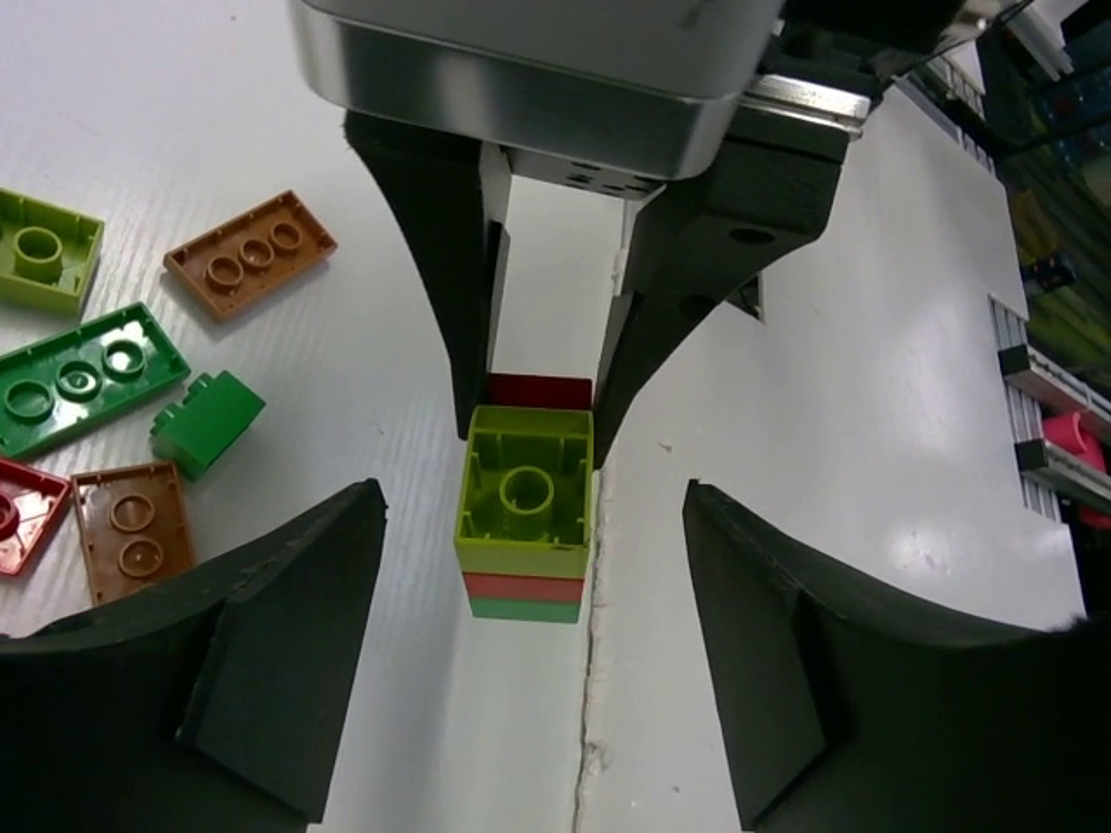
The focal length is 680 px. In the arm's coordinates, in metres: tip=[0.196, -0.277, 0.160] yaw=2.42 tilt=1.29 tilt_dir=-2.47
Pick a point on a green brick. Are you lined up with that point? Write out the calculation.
Green brick: at (523, 524)
Going straight down, the gripper lands at: (491, 519)
Gap right in the image ≈ 0.006 m
Gap up in the image ≈ -0.001 m
Image right, in the arm's axes = (cos(yaw), sin(yaw)) = (cos(2.42), sin(2.42)) = (-0.751, 0.661)
Image up, in the arm's axes = (-sin(yaw), cos(yaw)) = (-0.661, -0.751)
Move = gap right · image right + gap up · image up = 0.006 · (-0.751, 0.661) + (-0.001) · (-0.661, -0.751) = (-0.004, 0.005) m
Goal = tip + move = (0.196, -0.277) + (-0.004, 0.005) = (0.192, -0.272) m
Length of the move = √((-0.004)² + 0.005²) = 0.006 m
Lined up (within 0.02 m)? 0.006 < 0.02, so yes
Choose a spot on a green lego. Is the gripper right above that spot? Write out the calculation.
Green lego: at (198, 429)
Going straight down, the gripper lands at: (491, 519)
Gap right in the image ≈ -0.062 m
Gap up in the image ≈ 0.045 m
Image right, in the arm's axes = (cos(yaw), sin(yaw)) = (cos(2.42), sin(2.42)) = (-0.751, 0.661)
Image up, in the arm's axes = (-sin(yaw), cos(yaw)) = (-0.661, -0.751)
Move = gap right · image right + gap up · image up = -0.062 · (-0.751, 0.661) + 0.045 · (-0.661, -0.751) = (0.017, -0.075) m
Goal = tip + move = (0.196, -0.277) + (0.017, -0.075) = (0.213, -0.352) m
Length of the move = √(0.017² + (-0.075)²) = 0.077 m
Lined up (within 0.02 m)? 0.077 ≥ 0.02, so no
